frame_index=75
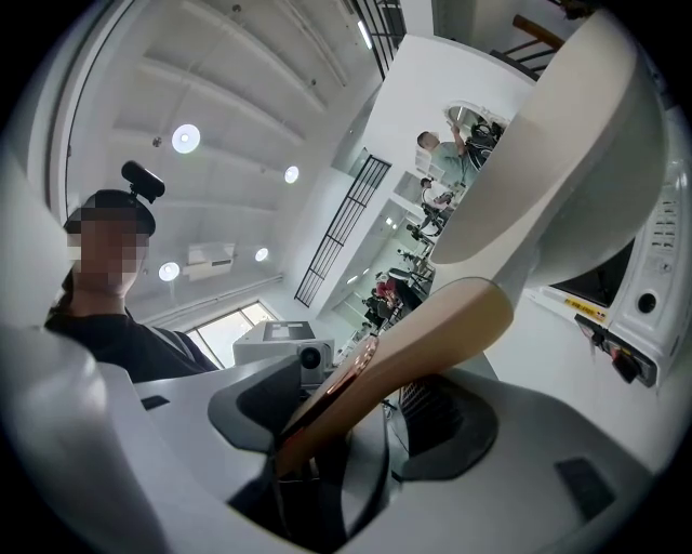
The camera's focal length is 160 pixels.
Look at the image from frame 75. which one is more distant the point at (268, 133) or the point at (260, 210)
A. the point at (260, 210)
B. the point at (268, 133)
A.
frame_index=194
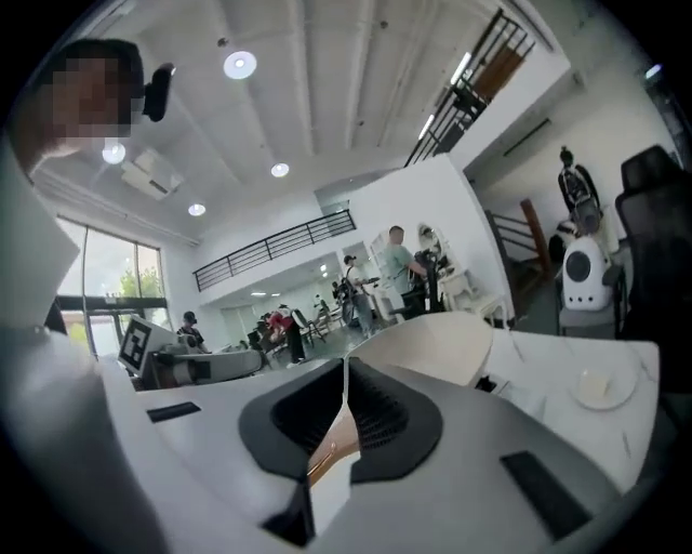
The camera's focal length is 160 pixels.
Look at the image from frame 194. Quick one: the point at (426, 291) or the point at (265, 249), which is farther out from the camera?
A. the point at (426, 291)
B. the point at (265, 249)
B.
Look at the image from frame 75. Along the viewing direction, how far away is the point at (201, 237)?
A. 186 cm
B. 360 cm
B.
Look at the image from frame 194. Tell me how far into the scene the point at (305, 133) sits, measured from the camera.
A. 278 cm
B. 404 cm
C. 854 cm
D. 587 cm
B.
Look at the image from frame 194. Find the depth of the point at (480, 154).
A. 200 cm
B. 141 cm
A.
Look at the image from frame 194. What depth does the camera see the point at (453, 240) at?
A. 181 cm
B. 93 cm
A.
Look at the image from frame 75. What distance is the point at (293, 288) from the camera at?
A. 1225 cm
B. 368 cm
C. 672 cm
C.
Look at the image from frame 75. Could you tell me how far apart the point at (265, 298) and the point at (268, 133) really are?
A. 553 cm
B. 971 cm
A.
